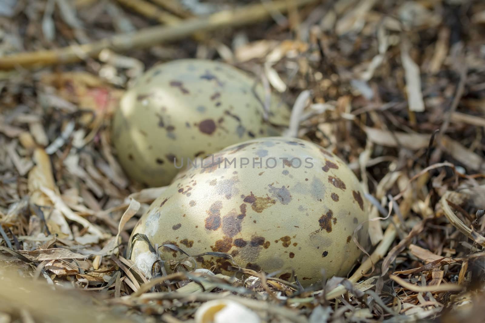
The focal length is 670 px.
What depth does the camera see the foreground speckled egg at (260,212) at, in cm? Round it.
19 centimeters
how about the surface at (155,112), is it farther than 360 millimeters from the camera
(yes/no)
no
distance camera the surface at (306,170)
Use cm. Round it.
19 centimeters
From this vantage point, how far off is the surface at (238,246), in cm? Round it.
19 centimeters
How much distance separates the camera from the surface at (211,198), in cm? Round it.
19 centimeters
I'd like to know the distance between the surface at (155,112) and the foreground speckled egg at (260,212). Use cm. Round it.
7 centimeters
